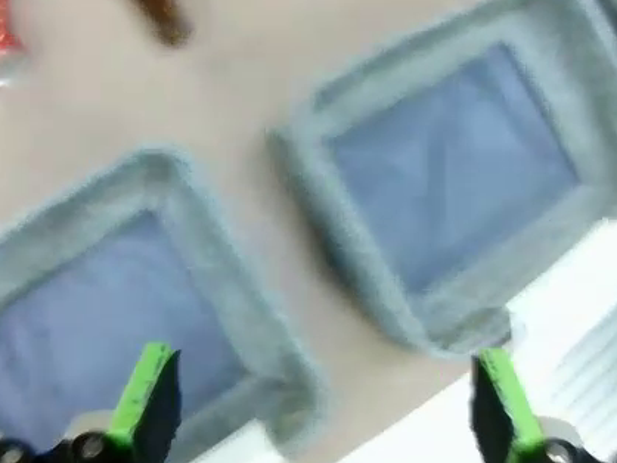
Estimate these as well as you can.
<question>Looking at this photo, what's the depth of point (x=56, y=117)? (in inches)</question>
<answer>16.4 inches.</answer>
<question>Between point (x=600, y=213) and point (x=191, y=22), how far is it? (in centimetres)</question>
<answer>41.0 centimetres.</answer>
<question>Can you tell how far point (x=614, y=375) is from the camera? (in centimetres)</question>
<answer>65.4 centimetres.</answer>
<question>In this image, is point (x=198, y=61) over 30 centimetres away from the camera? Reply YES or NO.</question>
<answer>YES.</answer>
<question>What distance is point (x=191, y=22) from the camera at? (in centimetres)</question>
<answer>44.5 centimetres.</answer>
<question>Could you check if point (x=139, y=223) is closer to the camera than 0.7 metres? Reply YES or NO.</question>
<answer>YES.</answer>
